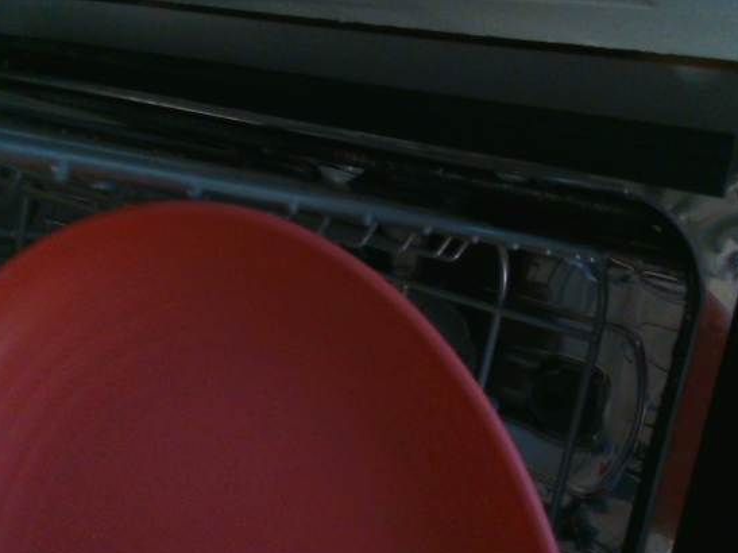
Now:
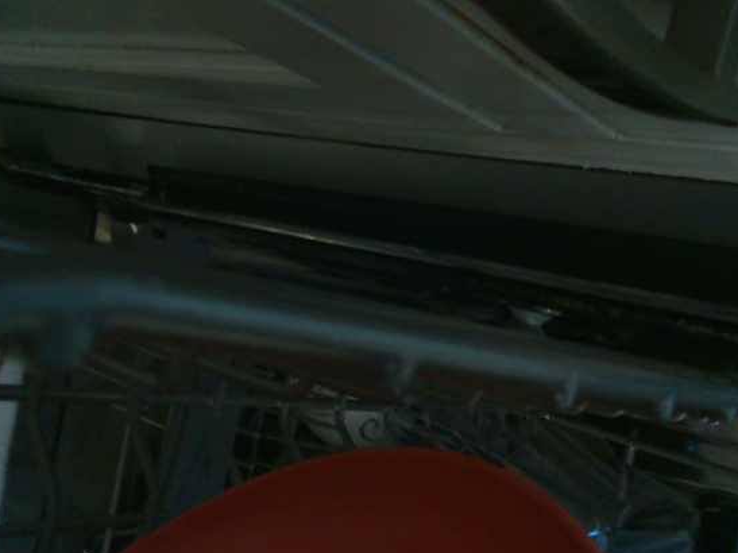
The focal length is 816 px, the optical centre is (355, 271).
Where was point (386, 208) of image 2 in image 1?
[200, 70]
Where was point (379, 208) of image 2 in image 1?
[194, 70]
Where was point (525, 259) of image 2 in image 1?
[313, 115]
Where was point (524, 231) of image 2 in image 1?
[311, 88]
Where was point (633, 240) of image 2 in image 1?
[395, 93]
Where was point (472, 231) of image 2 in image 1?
[271, 89]
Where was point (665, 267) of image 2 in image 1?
[420, 117]
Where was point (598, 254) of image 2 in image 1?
[369, 107]
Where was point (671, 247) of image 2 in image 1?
[423, 98]
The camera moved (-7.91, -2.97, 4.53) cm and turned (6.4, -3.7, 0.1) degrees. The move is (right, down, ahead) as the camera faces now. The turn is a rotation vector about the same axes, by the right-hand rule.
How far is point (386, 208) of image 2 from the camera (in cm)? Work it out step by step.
In image 1: (200, 70)
Lens distortion: small
Corrected for the turn = (200, 70) rotated by (-6.4, 3.7, -0.1) degrees = (256, 166)
Disparity in x = 256 − 386 = -130 px
Pixels from centre = 256 − 355 = -99 px
Depth = (focal length × move right − pixels from centre × move ahead) / disparity = (816 × (-7.91) − (-99) × 4.53) / (-130) = (-6454.56 − (-448.47)) / (-130) = -6006.09 / (-130) = 46.2 cm
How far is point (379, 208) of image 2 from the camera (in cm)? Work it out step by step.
In image 1: (194, 70)
Lens distortion: small
Corrected for the turn = (194, 70) rotated by (-6.4, 3.7, -0.1) degrees = (251, 166)
Disparity in x = 251 − 379 = -128 px
Pixels from centre = 251 − 355 = -104 px
Depth = (focal length × move right − pixels from centre × move ahead) / disparity = (816 × (-7.91) − (-104) × 4.53) / (-128) = (-6454.56 − (-471.12)) / (-128) = -5983.44 / (-128) = 46.7 cm
